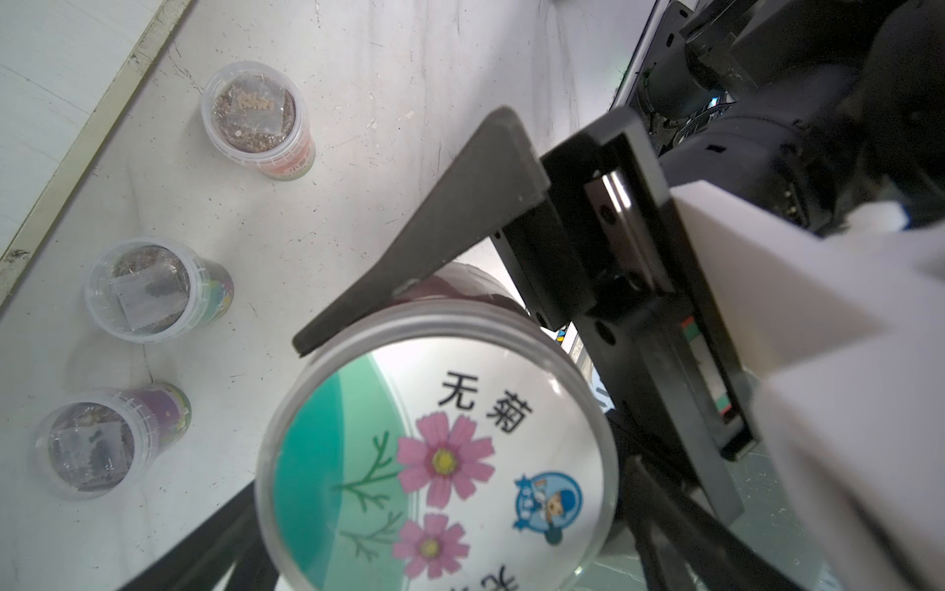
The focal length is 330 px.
Tell me the end-effector-frame translation to the seed container at (434, 460). (Unit: mm)
Answer:
left 7 millimeters, up 23 millimeters and back 12 millimeters
